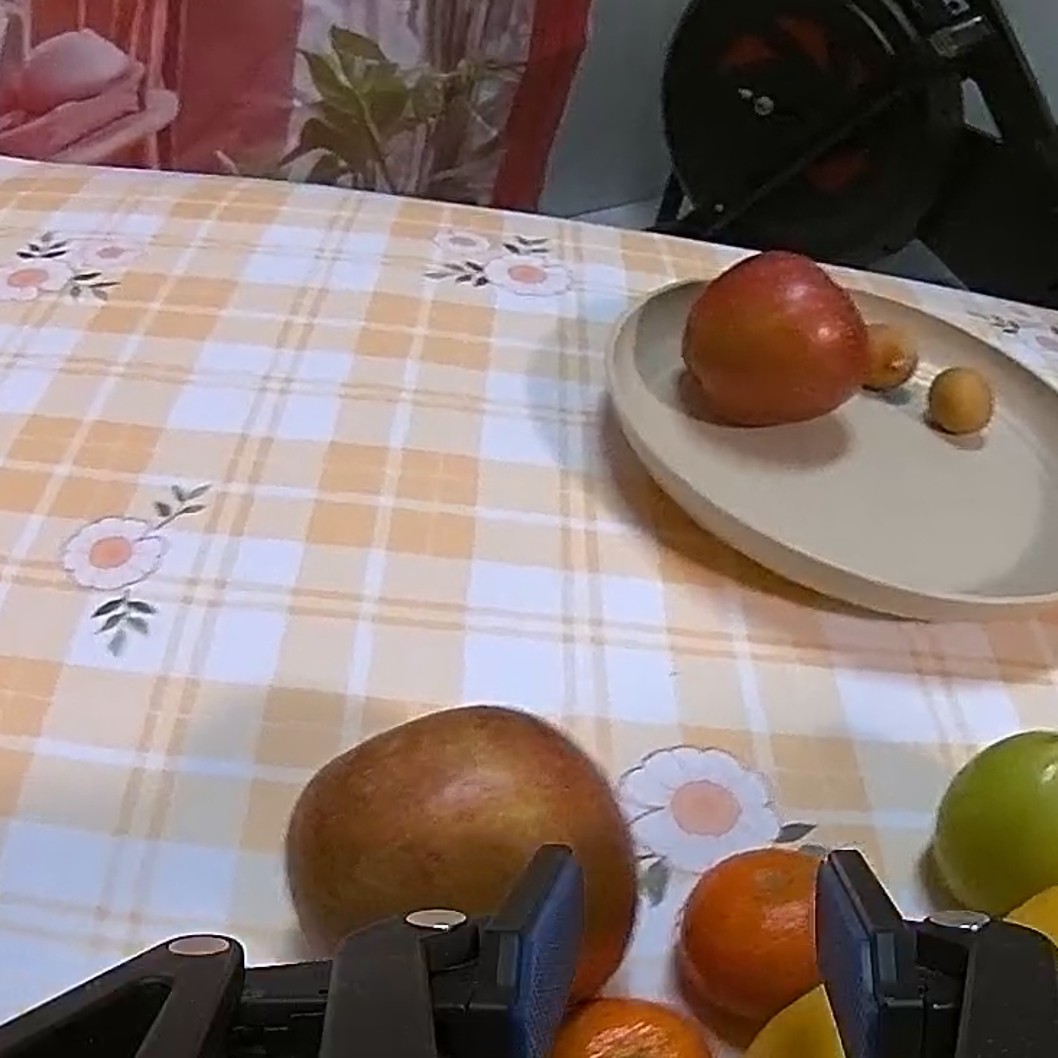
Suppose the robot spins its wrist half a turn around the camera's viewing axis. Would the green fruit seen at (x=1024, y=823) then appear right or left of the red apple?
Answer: Left
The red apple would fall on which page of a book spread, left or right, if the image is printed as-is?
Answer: Right
